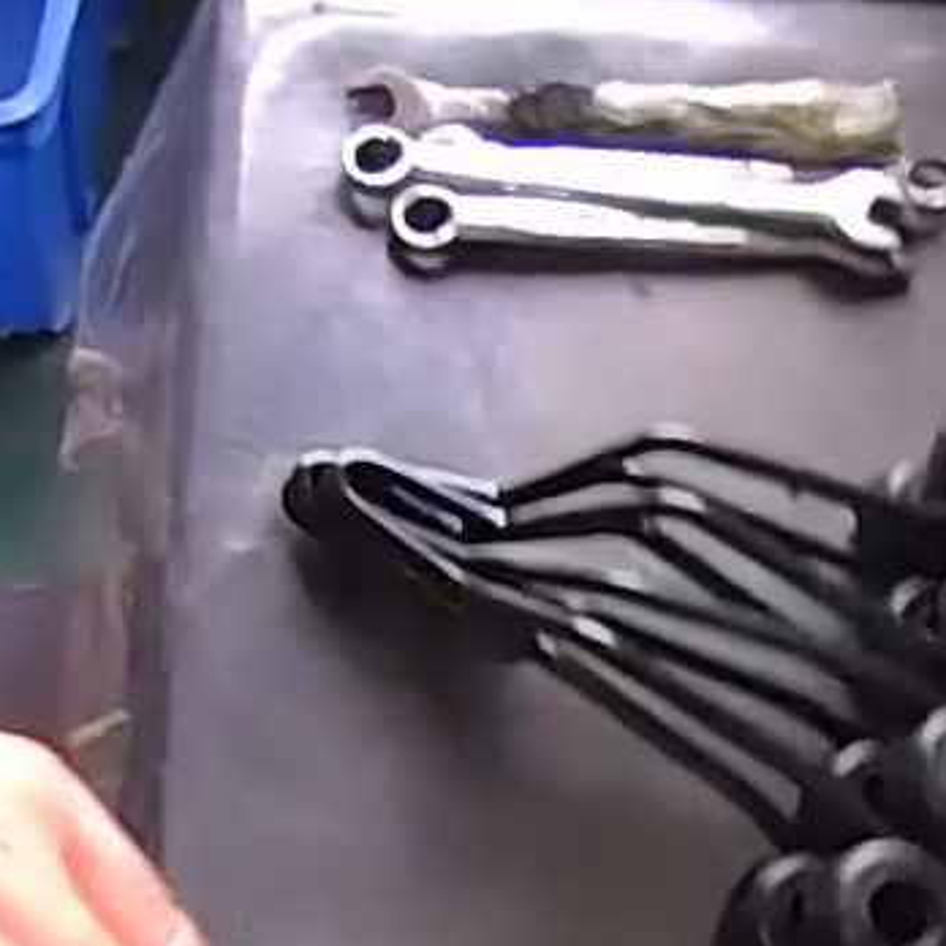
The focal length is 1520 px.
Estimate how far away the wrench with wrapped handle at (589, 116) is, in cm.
46.5
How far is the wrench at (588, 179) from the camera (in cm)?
45.7
